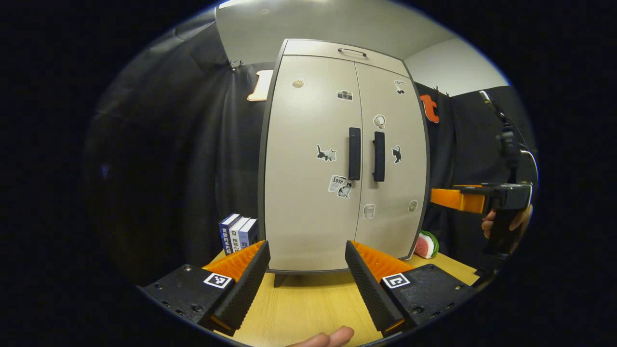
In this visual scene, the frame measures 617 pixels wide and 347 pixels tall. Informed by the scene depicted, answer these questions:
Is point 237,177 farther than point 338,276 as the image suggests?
Yes

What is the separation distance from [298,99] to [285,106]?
4.2cm

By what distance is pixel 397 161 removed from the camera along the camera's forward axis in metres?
0.374

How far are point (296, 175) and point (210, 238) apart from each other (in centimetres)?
65.0

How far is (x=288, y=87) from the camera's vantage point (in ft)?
1.149

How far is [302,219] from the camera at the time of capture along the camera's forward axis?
0.372 meters

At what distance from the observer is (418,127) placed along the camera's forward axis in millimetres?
372

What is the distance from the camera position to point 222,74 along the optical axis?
0.592 metres

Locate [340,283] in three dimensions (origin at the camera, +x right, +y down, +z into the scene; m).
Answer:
(0.126, 0.463, 0.438)

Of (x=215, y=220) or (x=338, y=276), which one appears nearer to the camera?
(x=338, y=276)

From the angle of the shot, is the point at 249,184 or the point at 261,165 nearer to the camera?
the point at 261,165

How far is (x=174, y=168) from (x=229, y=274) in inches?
22.43

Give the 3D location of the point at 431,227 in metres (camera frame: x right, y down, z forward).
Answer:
(0.854, 0.407, 0.748)

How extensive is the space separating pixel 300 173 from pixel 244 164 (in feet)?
1.657

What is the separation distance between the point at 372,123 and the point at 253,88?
2.445 ft

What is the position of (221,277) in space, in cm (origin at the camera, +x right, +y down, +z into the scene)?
(-5.1, 6.8, 6.1)

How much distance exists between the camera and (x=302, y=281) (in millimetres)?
453

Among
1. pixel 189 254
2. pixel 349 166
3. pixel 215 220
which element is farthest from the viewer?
pixel 215 220

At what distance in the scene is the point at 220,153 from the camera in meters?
0.736

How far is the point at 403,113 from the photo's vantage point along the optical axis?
366mm

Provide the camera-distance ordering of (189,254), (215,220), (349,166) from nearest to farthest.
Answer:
(349,166) → (189,254) → (215,220)

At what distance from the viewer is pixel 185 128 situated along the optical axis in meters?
0.440

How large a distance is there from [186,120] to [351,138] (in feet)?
1.990
